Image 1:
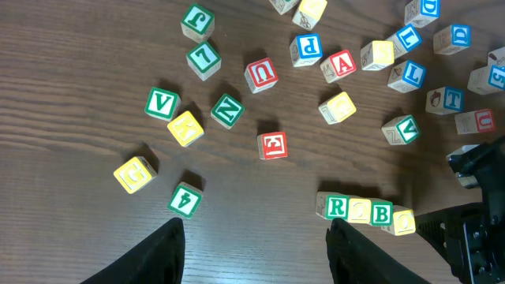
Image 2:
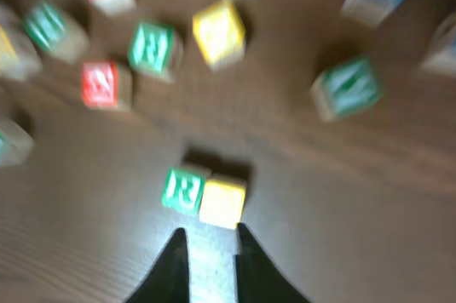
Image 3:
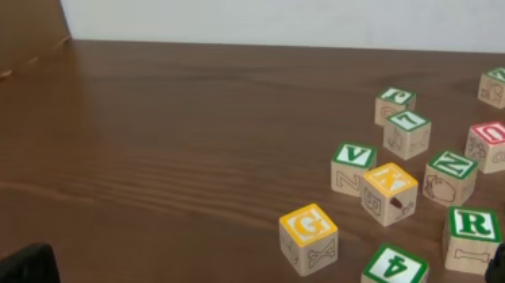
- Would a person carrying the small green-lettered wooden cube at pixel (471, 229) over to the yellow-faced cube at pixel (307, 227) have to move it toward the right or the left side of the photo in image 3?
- left
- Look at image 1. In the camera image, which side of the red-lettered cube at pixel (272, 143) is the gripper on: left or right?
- left
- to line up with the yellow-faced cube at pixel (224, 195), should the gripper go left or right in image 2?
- right
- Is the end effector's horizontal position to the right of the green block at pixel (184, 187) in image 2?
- yes
